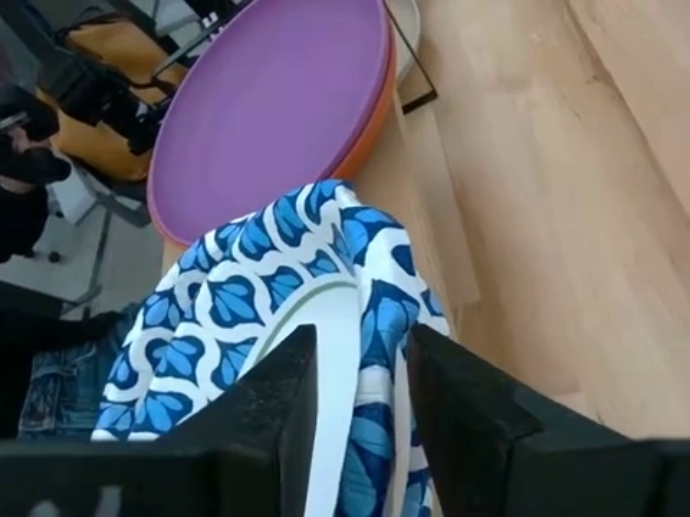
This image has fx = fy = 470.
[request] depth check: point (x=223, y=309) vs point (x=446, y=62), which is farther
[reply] point (x=446, y=62)
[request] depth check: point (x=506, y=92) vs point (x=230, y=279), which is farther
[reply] point (x=506, y=92)
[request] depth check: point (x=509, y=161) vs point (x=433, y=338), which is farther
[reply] point (x=509, y=161)
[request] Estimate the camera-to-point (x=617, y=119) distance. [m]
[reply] 0.355m
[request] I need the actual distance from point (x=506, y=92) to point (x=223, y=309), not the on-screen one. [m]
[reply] 0.329m
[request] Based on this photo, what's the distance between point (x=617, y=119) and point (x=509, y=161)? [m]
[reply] 0.080m
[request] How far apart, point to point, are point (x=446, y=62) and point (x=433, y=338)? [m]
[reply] 0.438m
